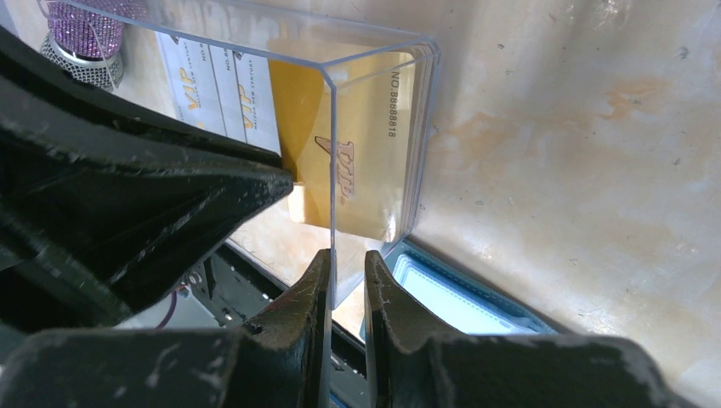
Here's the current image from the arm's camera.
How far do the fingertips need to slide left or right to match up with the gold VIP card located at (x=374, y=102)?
right: 0.009 meters
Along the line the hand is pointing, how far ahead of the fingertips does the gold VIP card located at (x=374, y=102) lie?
0.040 meters
